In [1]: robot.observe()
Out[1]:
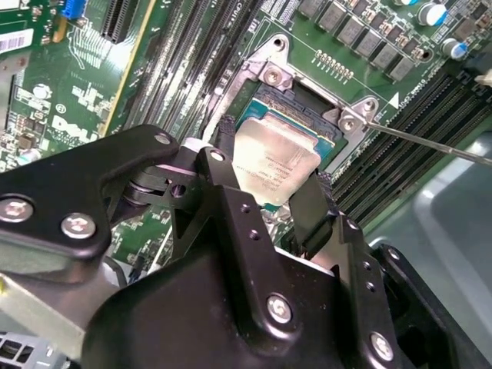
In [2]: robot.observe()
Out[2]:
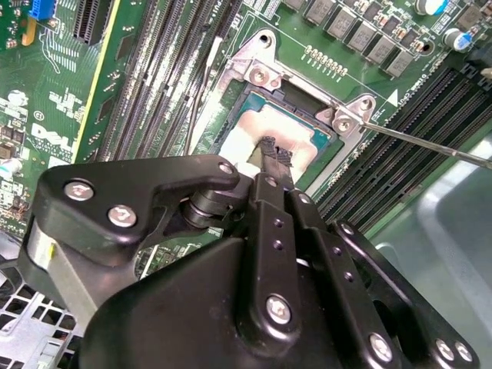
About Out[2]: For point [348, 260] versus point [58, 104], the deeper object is point [58, 104].
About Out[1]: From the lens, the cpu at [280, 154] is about 5.7 inches away.
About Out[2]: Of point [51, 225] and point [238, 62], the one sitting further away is point [238, 62].
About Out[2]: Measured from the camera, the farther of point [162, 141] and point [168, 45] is point [162, 141].
